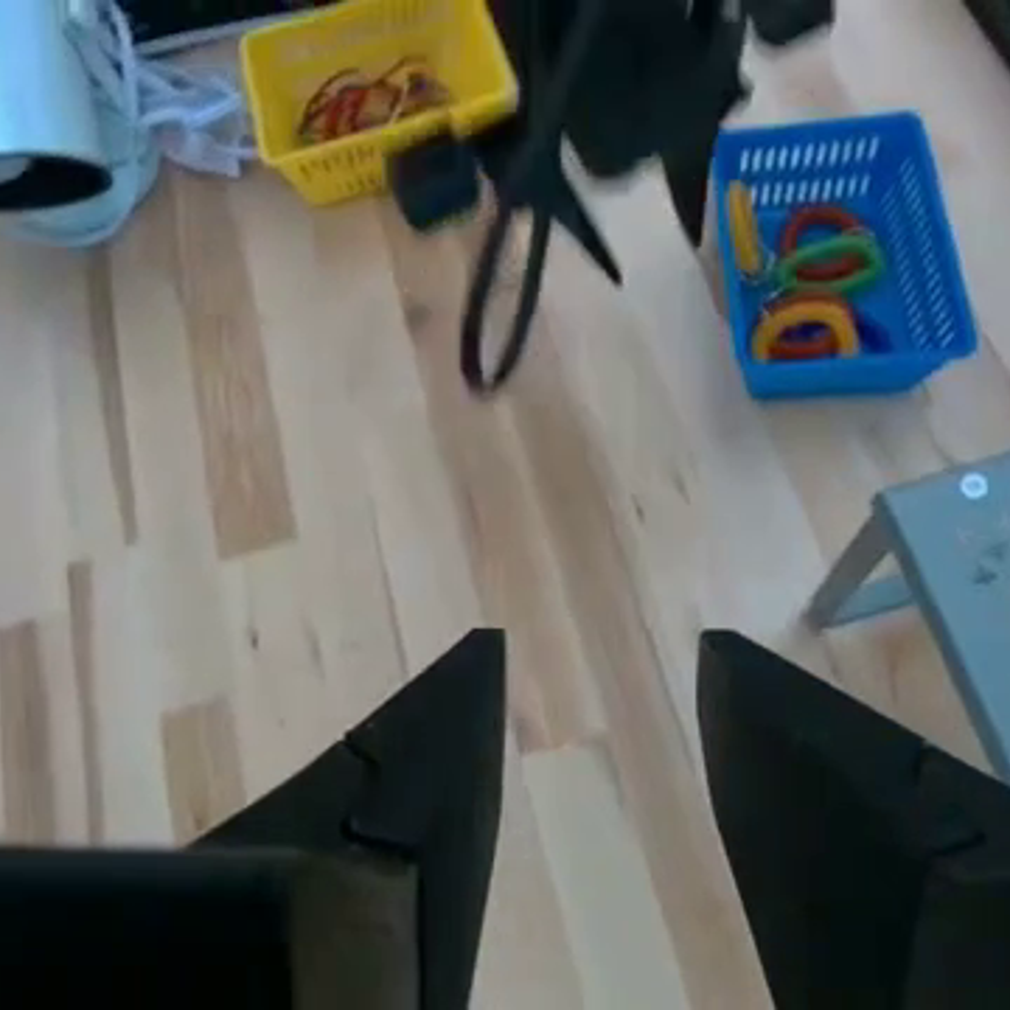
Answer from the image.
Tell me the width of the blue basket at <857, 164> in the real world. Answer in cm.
Maybe 11.5 cm.
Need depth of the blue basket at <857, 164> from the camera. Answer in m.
I'd say 0.512 m.
